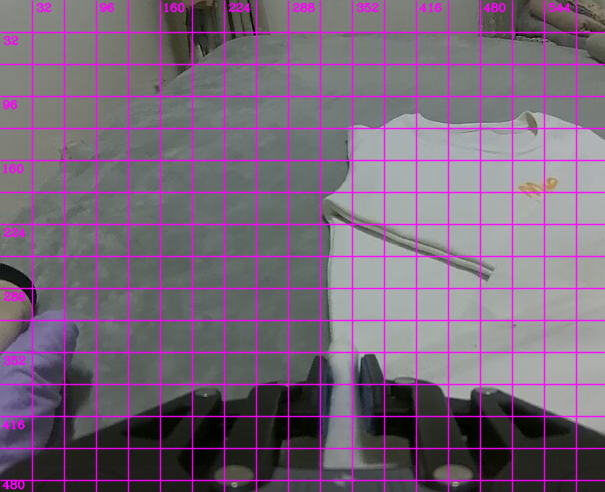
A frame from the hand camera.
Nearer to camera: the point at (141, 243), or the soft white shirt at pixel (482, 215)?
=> The soft white shirt at pixel (482, 215) sits closer.
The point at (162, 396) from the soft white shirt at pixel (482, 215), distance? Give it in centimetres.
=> My estimate is 23.1 cm.
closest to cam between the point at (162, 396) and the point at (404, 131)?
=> The point at (162, 396) is closer.
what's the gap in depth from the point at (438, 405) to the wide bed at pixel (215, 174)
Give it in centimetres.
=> 26.7 cm, approximately.
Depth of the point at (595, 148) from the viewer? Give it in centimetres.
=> 30.0 cm, roughly.
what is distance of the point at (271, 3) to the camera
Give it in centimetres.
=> Roughly 207.7 cm.
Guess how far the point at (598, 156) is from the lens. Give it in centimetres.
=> The depth is 28.8 cm.
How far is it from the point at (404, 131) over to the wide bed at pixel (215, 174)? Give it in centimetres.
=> Around 19.3 cm.
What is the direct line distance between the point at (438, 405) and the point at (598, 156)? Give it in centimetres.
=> Roughly 36.8 cm.
